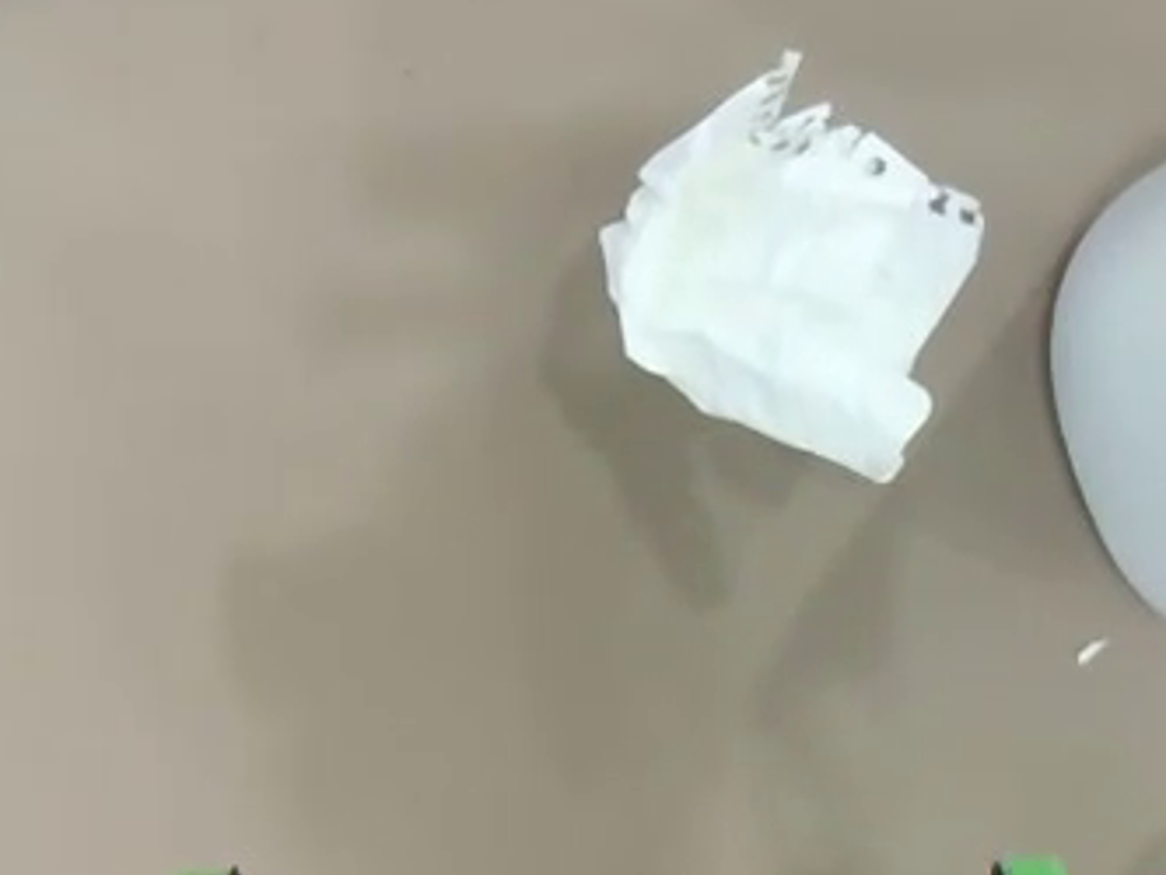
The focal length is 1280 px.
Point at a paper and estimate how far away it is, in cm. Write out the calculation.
Pixel: (789, 260)
Opposite edges: (648, 161), (914, 348)
Apparent span = √((914 - 648)² + (348 - 161)²) = 325 px
True span ≈ 7.3 cm
Distance = focal length · true span / apparent span = 1280 · 7.3 / 325 = 28.8 cm
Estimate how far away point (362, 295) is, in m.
0.279
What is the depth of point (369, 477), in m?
0.289
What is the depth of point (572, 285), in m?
0.286
